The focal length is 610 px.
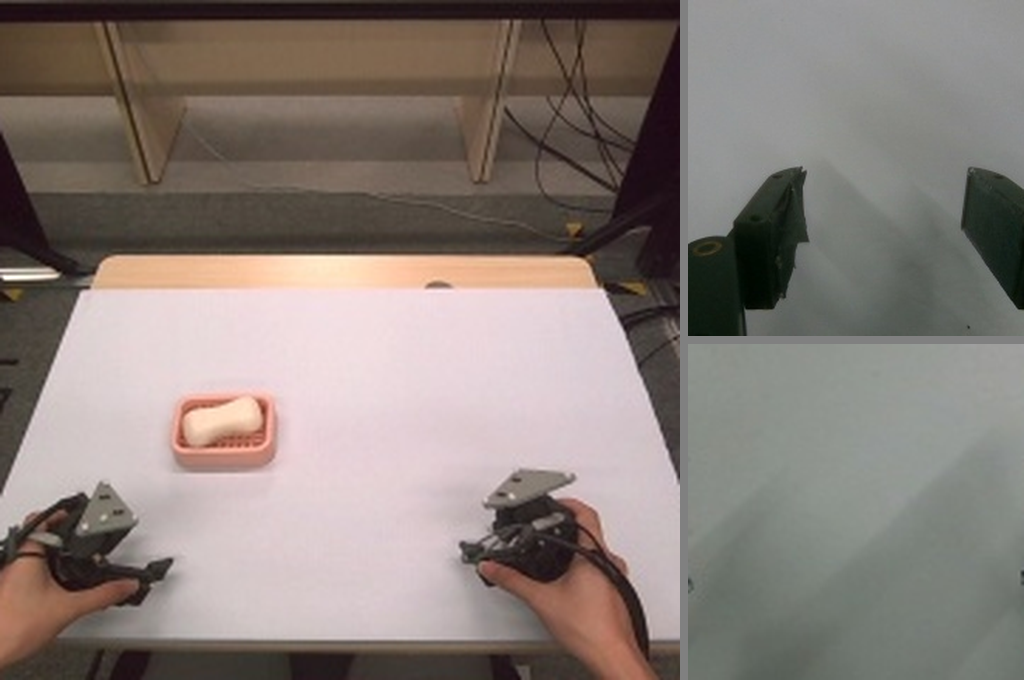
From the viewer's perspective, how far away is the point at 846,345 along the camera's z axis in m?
0.129

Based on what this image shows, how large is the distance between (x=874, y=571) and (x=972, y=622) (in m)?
0.020

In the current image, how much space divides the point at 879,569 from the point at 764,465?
0.100 ft

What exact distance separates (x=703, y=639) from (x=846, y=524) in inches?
1.35

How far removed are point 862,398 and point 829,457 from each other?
1.5 centimetres

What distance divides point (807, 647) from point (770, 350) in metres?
0.062

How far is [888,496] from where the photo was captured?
121mm

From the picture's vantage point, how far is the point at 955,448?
12.4cm

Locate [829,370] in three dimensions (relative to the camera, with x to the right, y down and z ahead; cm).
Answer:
(-0.6, -3.0, 12.7)

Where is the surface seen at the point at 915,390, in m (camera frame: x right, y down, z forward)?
(0.012, -0.026, 0.127)

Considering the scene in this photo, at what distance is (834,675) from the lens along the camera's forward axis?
113 millimetres

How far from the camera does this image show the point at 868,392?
12.6 centimetres

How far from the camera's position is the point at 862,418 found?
0.410 feet

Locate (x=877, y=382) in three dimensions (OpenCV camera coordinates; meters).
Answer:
(0.004, -0.028, 0.127)

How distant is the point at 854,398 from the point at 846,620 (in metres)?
0.045

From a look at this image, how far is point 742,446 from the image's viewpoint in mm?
122

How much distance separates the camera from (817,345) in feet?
0.422

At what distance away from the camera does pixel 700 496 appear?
0.393ft
